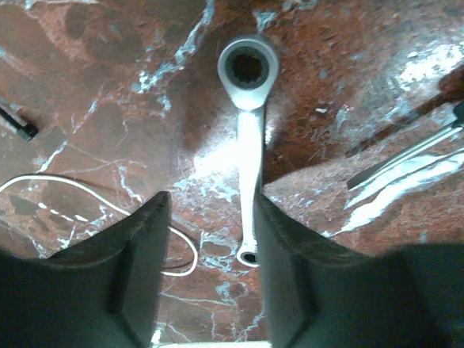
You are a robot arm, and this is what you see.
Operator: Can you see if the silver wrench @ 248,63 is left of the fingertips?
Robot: no
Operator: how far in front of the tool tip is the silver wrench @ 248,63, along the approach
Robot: 0.017 meters in the pointing direction.
